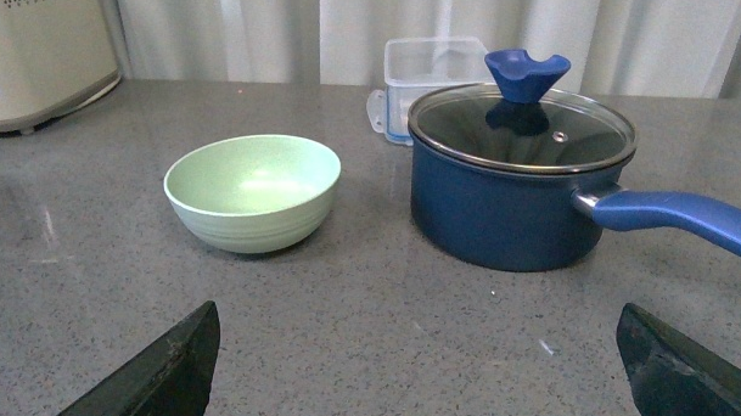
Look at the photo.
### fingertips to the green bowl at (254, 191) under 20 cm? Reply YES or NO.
NO.

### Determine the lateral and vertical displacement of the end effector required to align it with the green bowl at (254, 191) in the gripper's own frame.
10.9 cm to the left; 13.2 cm down.

